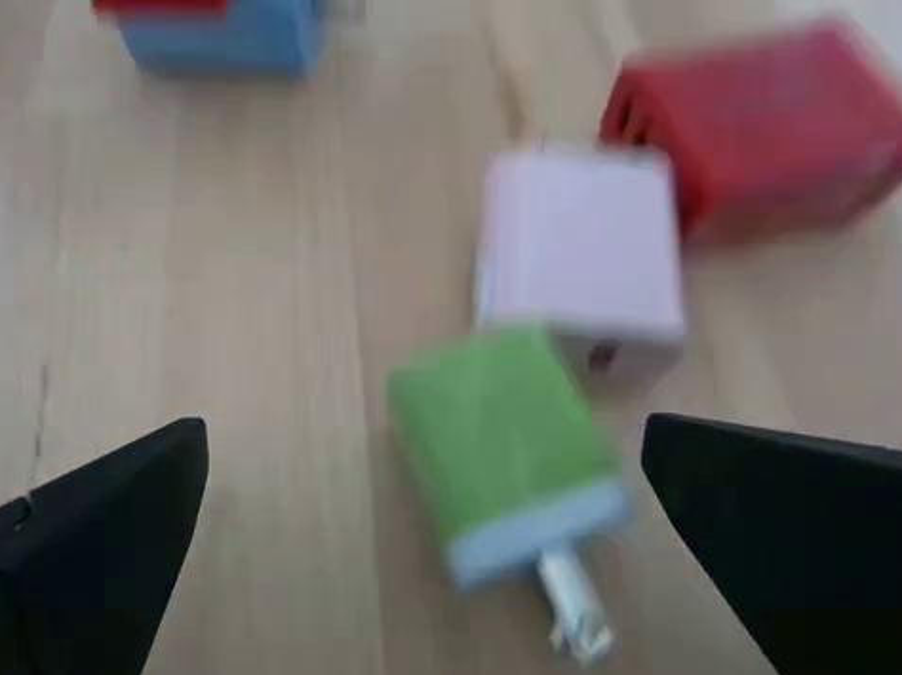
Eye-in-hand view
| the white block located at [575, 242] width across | 3.9 centimeters |
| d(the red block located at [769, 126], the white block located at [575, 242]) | 5.6 centimeters |
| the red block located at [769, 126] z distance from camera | 13.5 centimeters |
